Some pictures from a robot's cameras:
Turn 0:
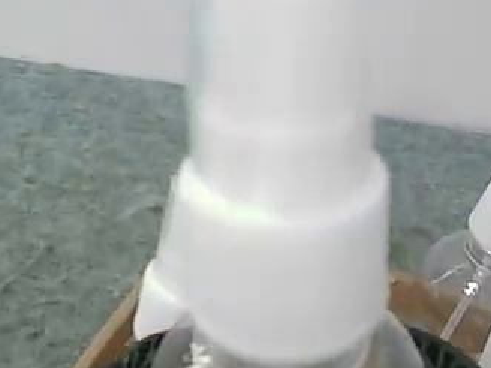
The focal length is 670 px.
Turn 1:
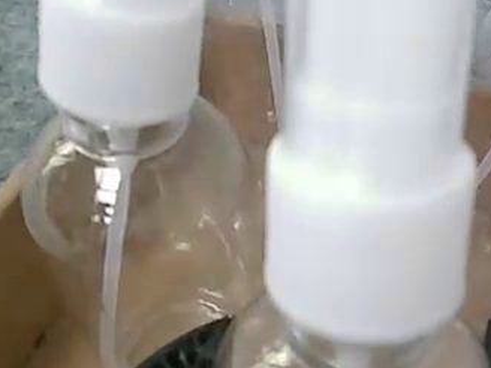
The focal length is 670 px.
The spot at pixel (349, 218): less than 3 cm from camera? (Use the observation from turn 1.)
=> no
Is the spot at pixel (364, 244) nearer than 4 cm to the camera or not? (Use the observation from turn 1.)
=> no
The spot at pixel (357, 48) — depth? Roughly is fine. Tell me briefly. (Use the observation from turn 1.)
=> That's 6 cm.
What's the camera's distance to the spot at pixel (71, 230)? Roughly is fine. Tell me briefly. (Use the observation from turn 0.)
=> About 34 cm from the camera.
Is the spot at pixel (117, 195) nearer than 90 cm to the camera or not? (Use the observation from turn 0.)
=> yes
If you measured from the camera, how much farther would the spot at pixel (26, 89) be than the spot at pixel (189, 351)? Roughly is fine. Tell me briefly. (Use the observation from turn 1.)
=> That's about 16 cm.
